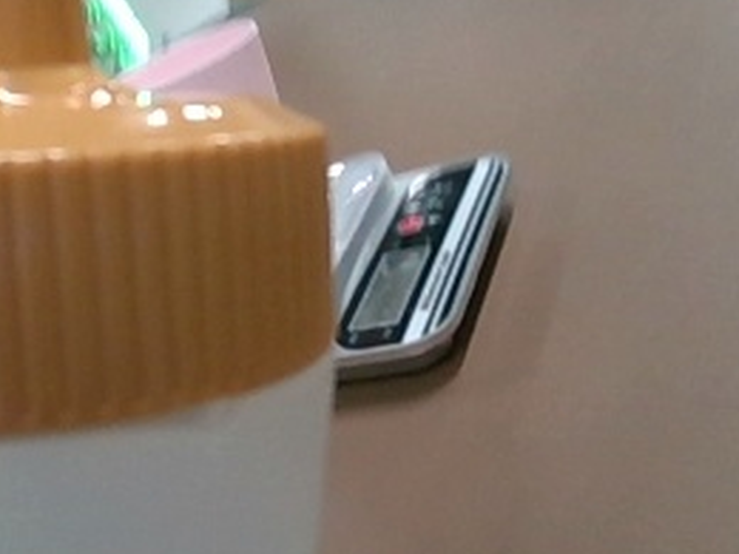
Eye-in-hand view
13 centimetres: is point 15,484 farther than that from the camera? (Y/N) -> N
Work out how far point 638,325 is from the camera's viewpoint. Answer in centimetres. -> I'd say 40.6 centimetres.
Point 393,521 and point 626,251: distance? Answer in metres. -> roughly 0.154 metres
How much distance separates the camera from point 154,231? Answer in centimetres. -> Somewhere near 7.3 centimetres.
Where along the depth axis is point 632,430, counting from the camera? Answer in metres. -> That's 0.359 metres.
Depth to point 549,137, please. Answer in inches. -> The camera is 22.3 inches from point 549,137.
